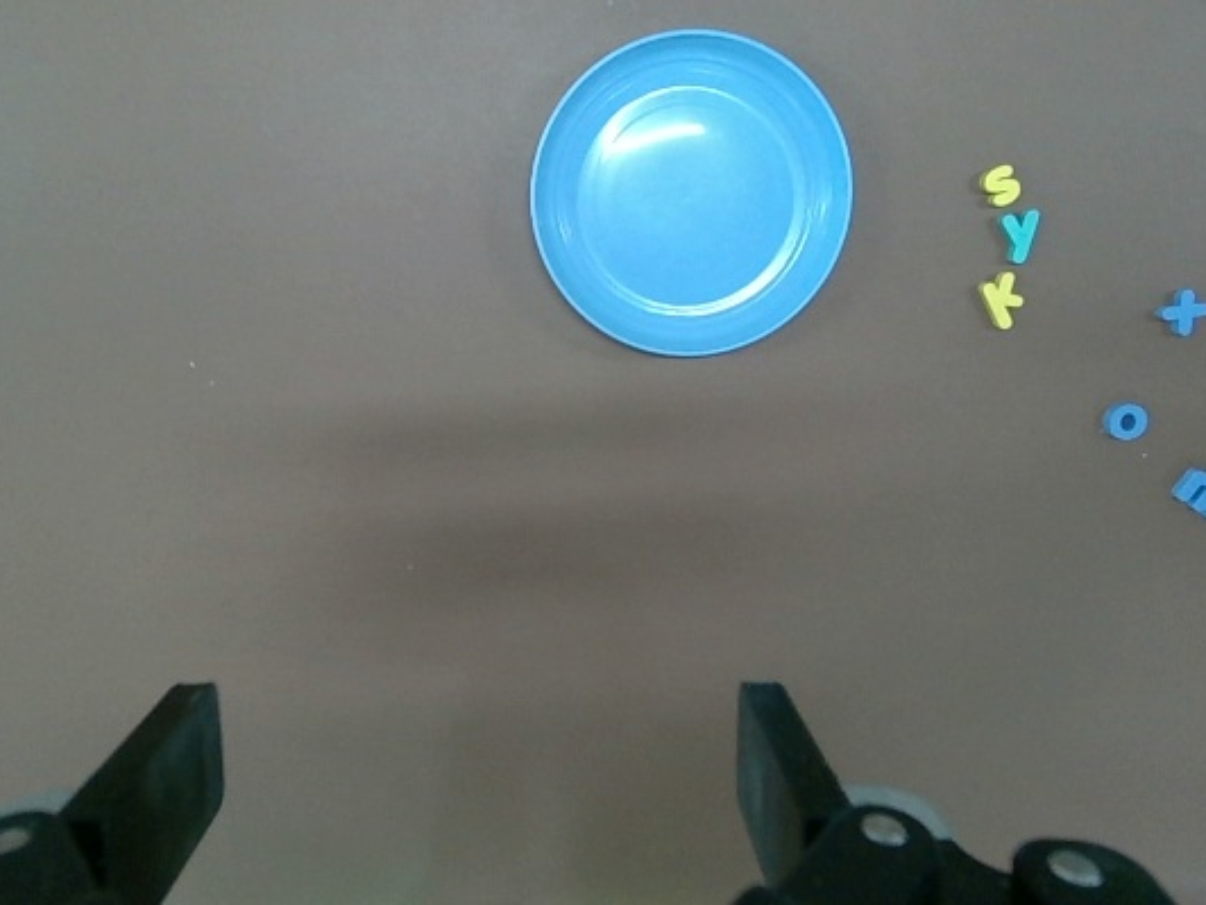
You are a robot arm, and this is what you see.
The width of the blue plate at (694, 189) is 19.9 cm.
